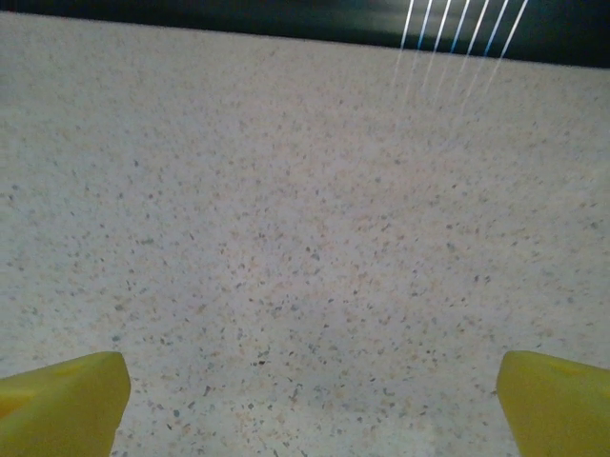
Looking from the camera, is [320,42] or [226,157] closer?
[226,157]

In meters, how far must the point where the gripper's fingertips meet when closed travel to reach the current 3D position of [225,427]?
0.10

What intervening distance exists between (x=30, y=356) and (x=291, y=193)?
16.9 cm

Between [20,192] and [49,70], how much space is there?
0.537 feet

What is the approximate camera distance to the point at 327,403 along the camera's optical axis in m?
0.17

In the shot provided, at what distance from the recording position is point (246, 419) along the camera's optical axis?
0.17 m

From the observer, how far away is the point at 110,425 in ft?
0.29

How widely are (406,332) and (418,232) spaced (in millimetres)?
70

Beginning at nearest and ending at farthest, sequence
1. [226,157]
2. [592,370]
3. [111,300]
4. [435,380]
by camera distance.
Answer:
[592,370] < [435,380] < [111,300] < [226,157]

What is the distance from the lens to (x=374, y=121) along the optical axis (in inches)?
12.19

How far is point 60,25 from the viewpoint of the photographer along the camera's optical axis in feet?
1.32

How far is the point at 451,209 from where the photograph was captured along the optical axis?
250mm

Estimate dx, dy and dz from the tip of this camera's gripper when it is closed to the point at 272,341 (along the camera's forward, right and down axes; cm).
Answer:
(9.6, -1.9, 2.1)

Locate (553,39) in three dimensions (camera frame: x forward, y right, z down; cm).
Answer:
(39.2, 26.2, -20.5)

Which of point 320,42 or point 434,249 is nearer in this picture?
point 434,249

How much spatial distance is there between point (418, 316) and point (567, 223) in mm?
133

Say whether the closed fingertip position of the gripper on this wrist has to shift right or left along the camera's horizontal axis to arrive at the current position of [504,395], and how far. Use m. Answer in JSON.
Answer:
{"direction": "right", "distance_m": 0.048}

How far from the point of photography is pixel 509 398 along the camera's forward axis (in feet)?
0.29

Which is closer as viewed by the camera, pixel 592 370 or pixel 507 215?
pixel 592 370

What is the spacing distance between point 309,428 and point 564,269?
0.18 m

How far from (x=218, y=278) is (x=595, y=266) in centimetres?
22.6

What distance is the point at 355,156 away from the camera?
0.921 ft

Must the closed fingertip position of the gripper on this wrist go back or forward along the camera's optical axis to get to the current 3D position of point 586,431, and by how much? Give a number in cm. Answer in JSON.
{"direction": "back", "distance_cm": 2.7}

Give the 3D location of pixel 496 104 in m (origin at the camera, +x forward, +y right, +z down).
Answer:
(0.334, 0.171, -0.116)

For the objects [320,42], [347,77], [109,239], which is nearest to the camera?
[109,239]

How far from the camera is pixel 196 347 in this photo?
0.18 meters

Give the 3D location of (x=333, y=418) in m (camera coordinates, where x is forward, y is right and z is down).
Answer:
(0.167, 0.012, 0.084)
